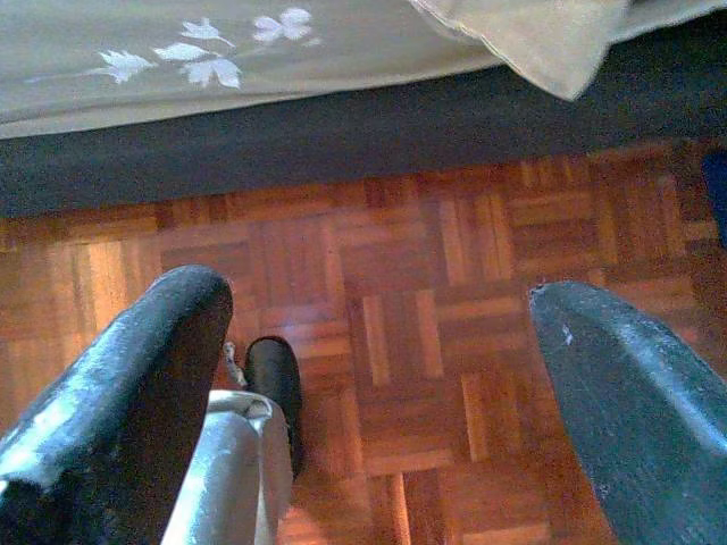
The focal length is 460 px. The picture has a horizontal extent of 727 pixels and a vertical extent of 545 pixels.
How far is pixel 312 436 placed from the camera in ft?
2.130

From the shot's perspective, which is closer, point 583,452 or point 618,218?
point 583,452

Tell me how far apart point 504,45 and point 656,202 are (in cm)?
57.9

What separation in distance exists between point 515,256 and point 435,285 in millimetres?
127

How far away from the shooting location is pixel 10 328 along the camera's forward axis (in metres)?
0.642

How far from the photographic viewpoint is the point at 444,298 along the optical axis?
0.667 meters

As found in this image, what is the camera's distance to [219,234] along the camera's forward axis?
0.655m

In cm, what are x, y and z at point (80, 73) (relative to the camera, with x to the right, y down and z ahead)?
(-18.9, -12.9, 30.2)

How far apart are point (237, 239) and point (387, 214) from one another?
221 millimetres

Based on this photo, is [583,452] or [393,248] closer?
[583,452]

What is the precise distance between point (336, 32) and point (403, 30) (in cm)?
4.5

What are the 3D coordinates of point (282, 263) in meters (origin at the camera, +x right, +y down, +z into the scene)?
(-0.116, -0.003, 0.661)

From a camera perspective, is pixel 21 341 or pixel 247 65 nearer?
pixel 247 65

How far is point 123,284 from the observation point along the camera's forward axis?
0.651 meters

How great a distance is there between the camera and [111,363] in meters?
0.061

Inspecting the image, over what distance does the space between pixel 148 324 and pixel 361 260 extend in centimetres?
59.7

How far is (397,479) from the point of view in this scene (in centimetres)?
65.1

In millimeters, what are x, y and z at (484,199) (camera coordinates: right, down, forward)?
(181, -98, 667)

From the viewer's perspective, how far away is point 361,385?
654 mm

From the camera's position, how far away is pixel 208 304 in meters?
0.086

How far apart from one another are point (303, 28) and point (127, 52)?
11.6 cm

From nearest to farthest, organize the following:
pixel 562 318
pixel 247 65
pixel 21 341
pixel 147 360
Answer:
pixel 147 360 < pixel 562 318 < pixel 247 65 < pixel 21 341

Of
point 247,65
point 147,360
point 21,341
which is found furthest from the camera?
point 21,341
